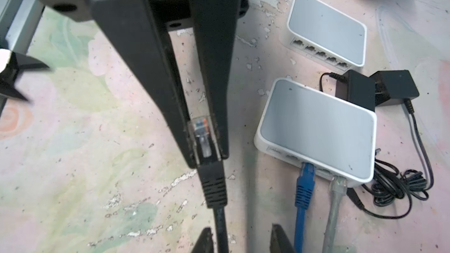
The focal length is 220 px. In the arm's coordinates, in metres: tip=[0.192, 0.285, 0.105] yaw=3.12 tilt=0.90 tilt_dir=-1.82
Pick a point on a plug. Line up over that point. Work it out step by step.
Plug: pixel (204, 140)
Spot straight below the gripper: (227, 233)
Gap right in the image ≈ -0.016 m
Gap up in the image ≈ 0.039 m
Image right, in the arm's axes = (cos(yaw), sin(yaw)) = (cos(3.12), sin(3.12)) = (-1.000, 0.022)
Image up, in the arm's axes = (-sin(yaw), cos(yaw)) = (-0.022, -1.000)
Move = gap right · image right + gap up · image up = -0.016 · (-1.000, 0.022) + 0.039 · (-0.022, -1.000) = (0.015, -0.039) m
Goal = tip + move = (0.192, 0.285) + (0.015, -0.039) = (0.207, 0.246) m
Length of the move = √(0.015² + (-0.039)²) = 0.042 m
Lined up already (within 0.02 m)? 0.042 ≥ 0.02, so no
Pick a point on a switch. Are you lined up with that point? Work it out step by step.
Switch: pixel (317, 127)
Spot straight below the gripper: (227, 233)
Gap right in the image ≈ 0.094 m
Gap up in the image ≈ 0.076 m
Image right, in the arm's axes = (cos(yaw), sin(yaw)) = (cos(3.12), sin(3.12)) = (-1.000, 0.022)
Image up, in the arm's axes = (-sin(yaw), cos(yaw)) = (-0.022, -1.000)
Move = gap right · image right + gap up · image up = 0.094 · (-1.000, 0.022) + 0.076 · (-0.022, -1.000) = (-0.096, -0.074) m
Goal = tip + move = (0.192, 0.285) + (-0.096, -0.074) = (0.096, 0.211) m
Length of the move = √((-0.096)² + (-0.074)²) = 0.121 m
Lined up (within 0.02 m)? 0.121 ≥ 0.02, so no
